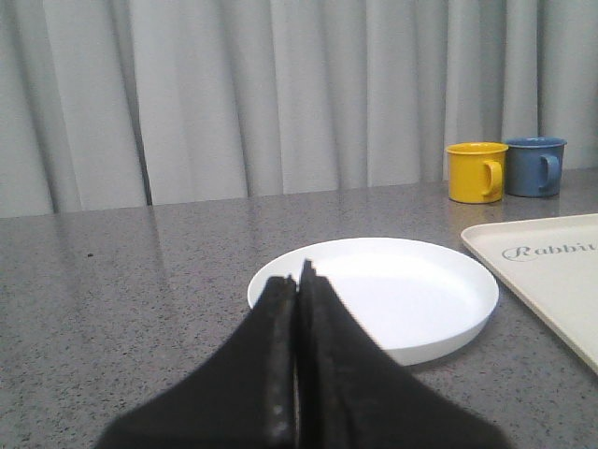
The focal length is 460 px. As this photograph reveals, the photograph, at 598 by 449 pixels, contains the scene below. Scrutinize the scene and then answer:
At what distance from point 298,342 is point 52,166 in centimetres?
72.9

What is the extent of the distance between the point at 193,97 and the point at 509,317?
0.522 metres

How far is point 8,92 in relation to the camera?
2.200 ft

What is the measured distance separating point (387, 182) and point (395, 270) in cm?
33.4

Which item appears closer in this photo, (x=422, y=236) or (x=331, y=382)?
(x=331, y=382)

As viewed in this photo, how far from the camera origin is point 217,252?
504mm

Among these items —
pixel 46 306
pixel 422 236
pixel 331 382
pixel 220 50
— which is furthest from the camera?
pixel 220 50

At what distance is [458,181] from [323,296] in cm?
53.8

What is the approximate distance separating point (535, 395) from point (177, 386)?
0.798 ft

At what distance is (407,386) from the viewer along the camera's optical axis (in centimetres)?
6.9

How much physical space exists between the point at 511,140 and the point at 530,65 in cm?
13.6

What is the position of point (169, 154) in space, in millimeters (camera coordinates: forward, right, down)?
(700, -199, -75)

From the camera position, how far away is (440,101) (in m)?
0.710

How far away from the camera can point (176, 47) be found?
0.660m

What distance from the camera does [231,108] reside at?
68.7cm

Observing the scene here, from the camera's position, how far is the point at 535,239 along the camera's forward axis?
17.71 inches

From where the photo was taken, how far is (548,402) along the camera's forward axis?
242mm

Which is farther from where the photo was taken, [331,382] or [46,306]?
[46,306]

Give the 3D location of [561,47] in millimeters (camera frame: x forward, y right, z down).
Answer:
(689, 390, -233)

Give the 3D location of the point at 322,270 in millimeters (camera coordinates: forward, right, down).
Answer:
(419, 21, 61)

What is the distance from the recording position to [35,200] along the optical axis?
72.7 cm

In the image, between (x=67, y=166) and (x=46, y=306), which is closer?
(x=46, y=306)

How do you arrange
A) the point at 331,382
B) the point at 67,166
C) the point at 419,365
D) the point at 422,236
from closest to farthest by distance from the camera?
the point at 331,382
the point at 419,365
the point at 422,236
the point at 67,166
